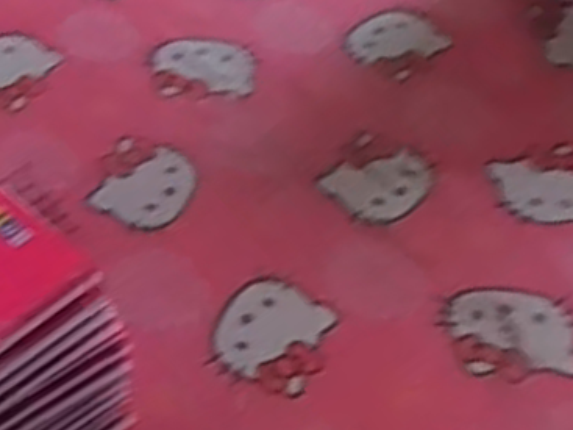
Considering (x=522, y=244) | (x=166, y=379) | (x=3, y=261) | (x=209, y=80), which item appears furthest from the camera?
(x=209, y=80)

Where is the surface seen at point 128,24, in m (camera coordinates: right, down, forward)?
(-0.132, -0.159, 0.895)

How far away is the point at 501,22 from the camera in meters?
0.92

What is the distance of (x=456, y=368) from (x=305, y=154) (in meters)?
0.20

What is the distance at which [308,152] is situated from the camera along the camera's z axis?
0.80 metres

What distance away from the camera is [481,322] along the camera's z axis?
0.71 m

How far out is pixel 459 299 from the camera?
718 mm

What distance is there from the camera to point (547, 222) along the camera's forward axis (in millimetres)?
772

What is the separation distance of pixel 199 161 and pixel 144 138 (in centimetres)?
4.7

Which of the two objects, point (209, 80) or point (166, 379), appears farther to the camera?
point (209, 80)

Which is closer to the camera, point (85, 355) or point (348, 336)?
point (85, 355)

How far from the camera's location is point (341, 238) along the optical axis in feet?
2.46

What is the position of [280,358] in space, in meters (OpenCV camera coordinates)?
(-0.004, 0.090, 0.679)

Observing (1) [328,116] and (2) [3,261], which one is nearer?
(2) [3,261]

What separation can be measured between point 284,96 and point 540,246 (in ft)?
0.74

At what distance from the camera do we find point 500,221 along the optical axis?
0.77 m

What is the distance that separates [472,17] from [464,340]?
1.080ft

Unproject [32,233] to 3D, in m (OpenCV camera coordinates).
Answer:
(-0.130, 0.010, 0.541)

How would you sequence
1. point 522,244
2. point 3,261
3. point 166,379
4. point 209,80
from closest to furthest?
point 3,261
point 166,379
point 522,244
point 209,80

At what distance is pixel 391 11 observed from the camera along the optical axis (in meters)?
0.91

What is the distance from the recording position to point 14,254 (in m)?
0.53

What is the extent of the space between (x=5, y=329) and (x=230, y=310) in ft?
0.71
